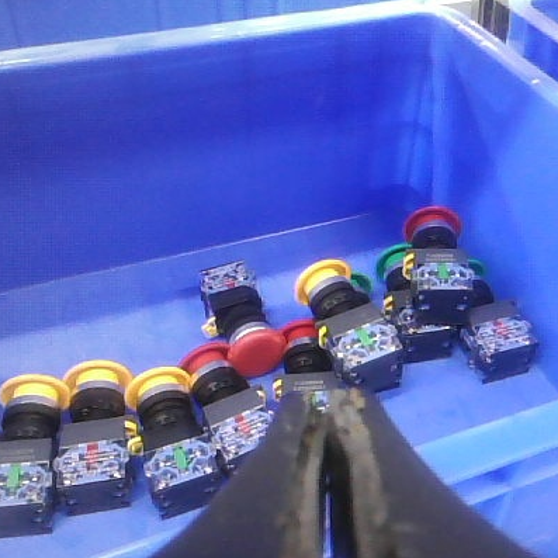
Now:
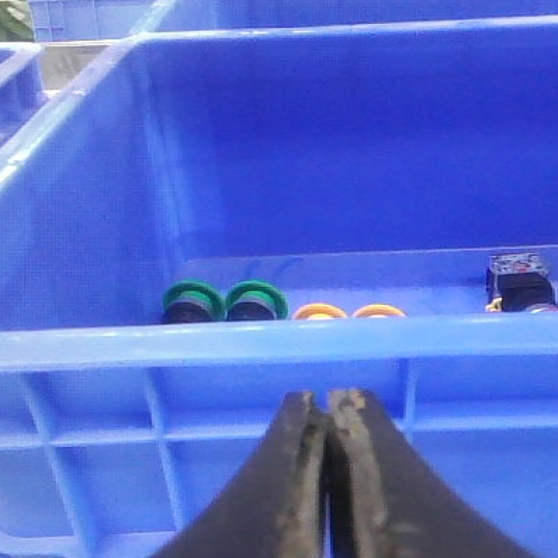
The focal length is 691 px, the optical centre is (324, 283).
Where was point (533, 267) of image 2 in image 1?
[240, 280]
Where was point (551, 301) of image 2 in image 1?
[261, 317]
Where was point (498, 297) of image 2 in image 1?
[212, 316]
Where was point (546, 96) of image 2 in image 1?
[224, 109]
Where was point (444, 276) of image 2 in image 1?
[161, 291]
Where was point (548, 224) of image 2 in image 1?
[252, 218]
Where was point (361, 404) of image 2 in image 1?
on the gripper
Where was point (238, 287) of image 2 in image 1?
out of view
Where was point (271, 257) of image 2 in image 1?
out of view
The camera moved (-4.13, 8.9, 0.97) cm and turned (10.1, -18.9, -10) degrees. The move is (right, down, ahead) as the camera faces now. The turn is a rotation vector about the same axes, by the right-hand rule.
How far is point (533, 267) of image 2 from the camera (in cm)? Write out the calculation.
Same point in image 1: (240, 280)
Lens distortion: small
Without the rotation = (240, 280) rotated by (-10.1, 18.9, 10) degrees = (461, 410)
Parallax in y = 410 − 267 = 143 px
Pixels from centre = 410 − 283 = 127 px
Depth = (focal length × move down − pixels from centre × move ahead) / parallax = (691 × 8.9 − 127 × 0.97) / 143 = (6149.9 − 123.19) / 143 = 6026.71 / 143 = 42.1 cm
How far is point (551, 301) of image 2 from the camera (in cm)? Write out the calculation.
Same point in image 1: (261, 317)
Lens distortion: small
Without the rotation = (261, 317) rotated by (-10.1, 18.9, 10) degrees = (477, 453)
Parallax in y = 453 − 301 = 152 px
Pixels from centre = 453 − 283 = 170 px
Depth = (focal length × move down − pixels from centre × move ahead) / parallax = (691 × 8.9 − 170 × 0.97) / 152 = (6149.9 − 164.9) / 152 = 5985 / 152 = 39.4 cm
